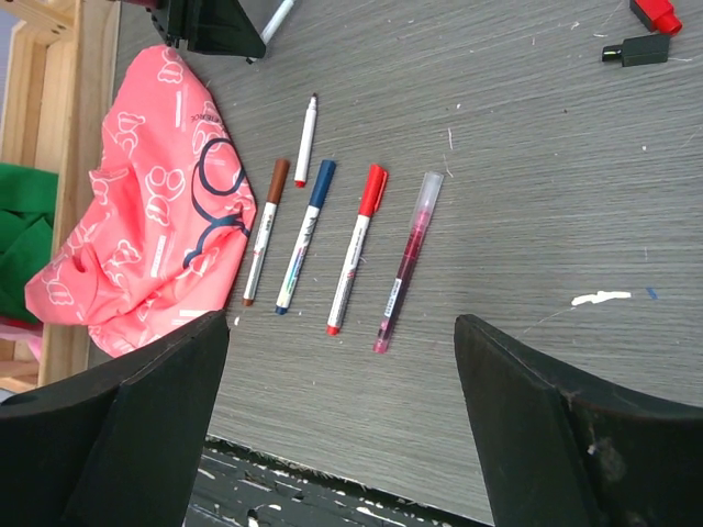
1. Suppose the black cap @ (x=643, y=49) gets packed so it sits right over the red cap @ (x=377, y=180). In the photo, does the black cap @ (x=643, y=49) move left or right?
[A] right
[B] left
B
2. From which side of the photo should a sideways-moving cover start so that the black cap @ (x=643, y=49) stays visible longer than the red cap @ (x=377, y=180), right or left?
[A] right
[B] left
B
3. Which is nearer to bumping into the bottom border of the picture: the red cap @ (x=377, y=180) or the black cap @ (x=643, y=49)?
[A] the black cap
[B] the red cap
B
